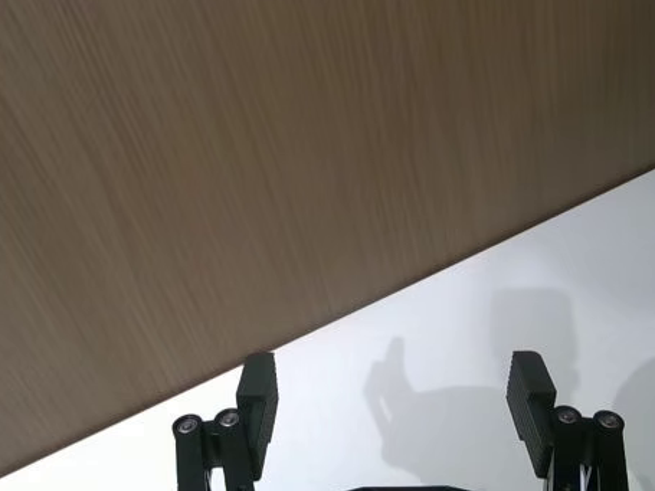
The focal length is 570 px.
What is the Euclidean distance between the surface at <56, 346> and the surface at <386, 189>, in centimeters? Number only.

23.8

Find the distance between the surface at <386, 189> and the camera. (in centimeters) Number only.

40.8

distance camera the surface at <220, 232>
(in centimeters) Number only.

37.4

